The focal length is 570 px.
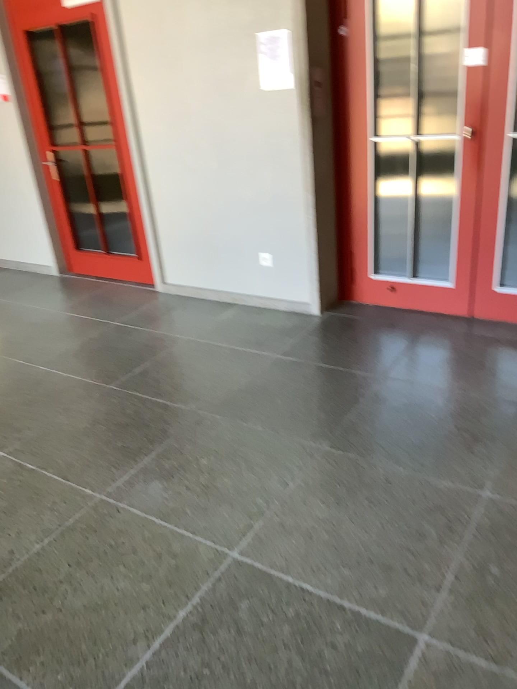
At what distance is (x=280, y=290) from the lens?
400 cm

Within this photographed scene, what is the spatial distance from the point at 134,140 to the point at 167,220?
0.62 m

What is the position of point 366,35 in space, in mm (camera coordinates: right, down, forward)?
(624, -1730, 3279)

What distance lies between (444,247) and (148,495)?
2294 mm

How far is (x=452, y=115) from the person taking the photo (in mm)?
3172

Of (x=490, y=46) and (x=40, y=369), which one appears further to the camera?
(x=40, y=369)

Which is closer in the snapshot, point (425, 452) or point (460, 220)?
point (425, 452)

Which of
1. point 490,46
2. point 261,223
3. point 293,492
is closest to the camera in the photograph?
point 293,492

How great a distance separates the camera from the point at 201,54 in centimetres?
361

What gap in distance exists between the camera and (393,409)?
274cm

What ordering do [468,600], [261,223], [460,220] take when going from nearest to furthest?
[468,600]
[460,220]
[261,223]

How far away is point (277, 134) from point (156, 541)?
8.26ft

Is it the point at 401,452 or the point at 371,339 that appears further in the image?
the point at 371,339

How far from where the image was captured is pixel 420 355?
126 inches

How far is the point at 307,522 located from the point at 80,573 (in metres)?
0.81

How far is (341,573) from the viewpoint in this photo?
1871mm

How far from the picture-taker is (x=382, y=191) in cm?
357

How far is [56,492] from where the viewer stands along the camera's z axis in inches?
94.6

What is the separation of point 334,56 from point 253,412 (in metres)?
2.14

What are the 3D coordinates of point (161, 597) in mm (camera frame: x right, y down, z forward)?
(-310, 844, 1854)

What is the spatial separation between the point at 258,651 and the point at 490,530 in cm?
90

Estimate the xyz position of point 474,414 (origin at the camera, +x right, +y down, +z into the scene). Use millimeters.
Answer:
(993, 356, 2625)

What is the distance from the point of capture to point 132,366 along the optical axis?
3.42 m
